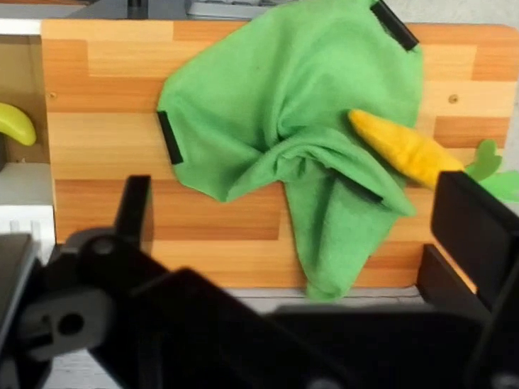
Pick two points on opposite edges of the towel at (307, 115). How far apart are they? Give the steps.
Actual span ~ 19.2 cm
Opposite edges: (222, 39), (415, 211)
Span in the image = sqrt((415 - 222)**2 + (211 - 39)**2) = 259 px
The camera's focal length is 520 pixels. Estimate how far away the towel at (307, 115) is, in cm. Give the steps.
Distance = focal length * actual span / span in the image = 520 * 19.2 / 259 = 38.5 cm
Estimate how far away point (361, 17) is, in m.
0.375
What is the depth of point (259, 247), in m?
0.464
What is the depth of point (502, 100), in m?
0.411
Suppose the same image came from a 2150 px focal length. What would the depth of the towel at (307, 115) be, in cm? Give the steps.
Distance = focal length * actual span / span in the image = 2150 * 19.2 / 259 = 159.4 cm
